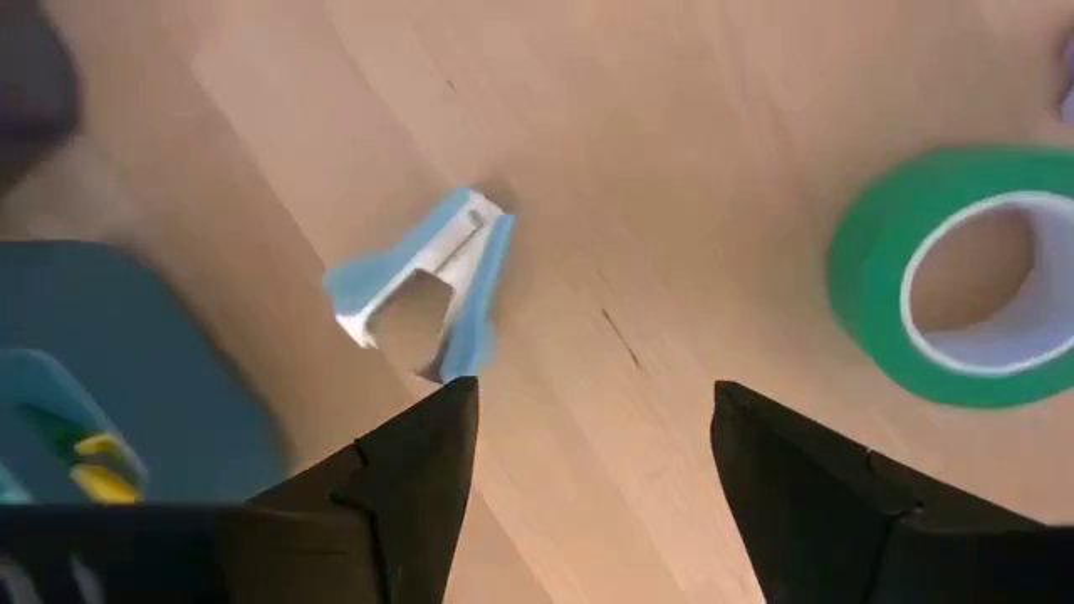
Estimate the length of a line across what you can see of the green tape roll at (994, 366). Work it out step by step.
Actual span ≈ 6.0 cm
Edges: (950, 150), (950, 403)
Span in pixels = 403 - 150 = 253 px
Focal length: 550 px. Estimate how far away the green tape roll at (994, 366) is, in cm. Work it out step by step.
Distance from the camera = focal length * actual span / span in pixels = 550 * 6.0 / 253 = 13.0 cm
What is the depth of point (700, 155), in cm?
14.3
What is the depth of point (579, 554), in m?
0.189
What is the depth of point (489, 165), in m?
0.155
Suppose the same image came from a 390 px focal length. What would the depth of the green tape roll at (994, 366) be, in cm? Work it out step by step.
Distance from the camera = focal length * actual span / span in pixels = 390 * 6.0 / 253 = 9.2 cm
